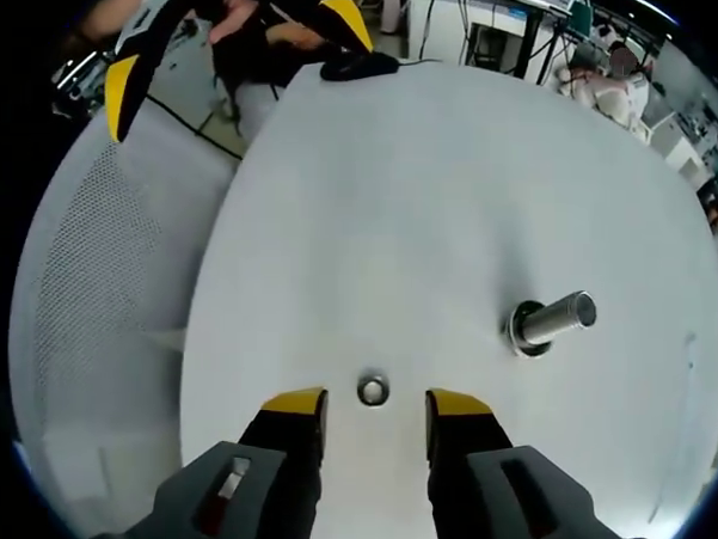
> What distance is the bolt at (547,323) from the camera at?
About 10.0cm.
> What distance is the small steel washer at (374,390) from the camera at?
About 13.7cm.
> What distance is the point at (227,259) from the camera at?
About 18.4cm.
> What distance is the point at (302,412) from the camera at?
About 8.1cm.
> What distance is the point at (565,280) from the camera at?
About 15.0cm.
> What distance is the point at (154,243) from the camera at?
About 17.0cm.
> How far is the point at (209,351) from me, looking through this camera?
That's 15.6cm.
